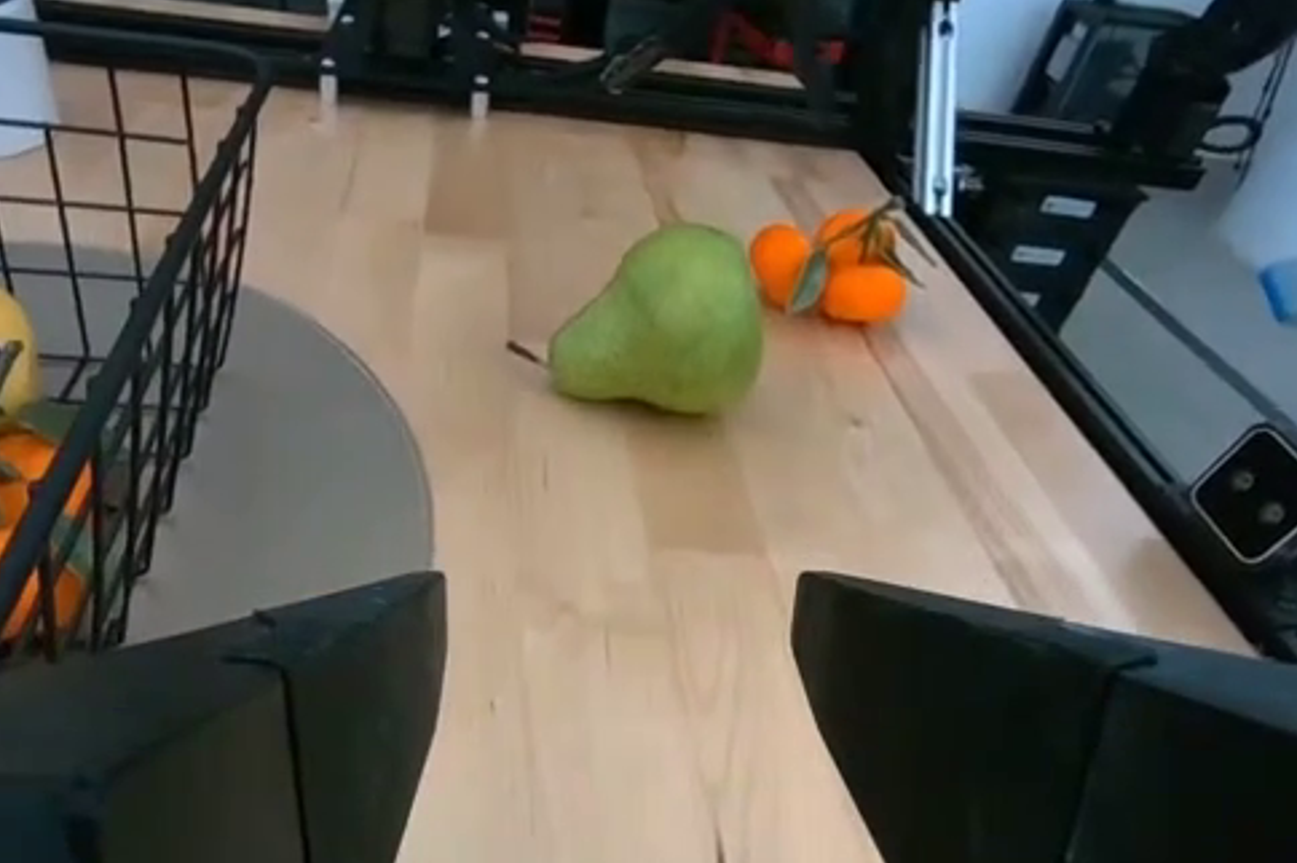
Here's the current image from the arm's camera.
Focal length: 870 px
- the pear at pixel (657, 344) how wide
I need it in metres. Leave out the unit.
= 0.073
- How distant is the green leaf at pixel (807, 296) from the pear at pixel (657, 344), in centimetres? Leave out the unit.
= 14.0
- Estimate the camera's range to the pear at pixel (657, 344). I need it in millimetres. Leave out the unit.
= 355
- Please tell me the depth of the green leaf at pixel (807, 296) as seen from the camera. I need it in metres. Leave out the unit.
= 0.454
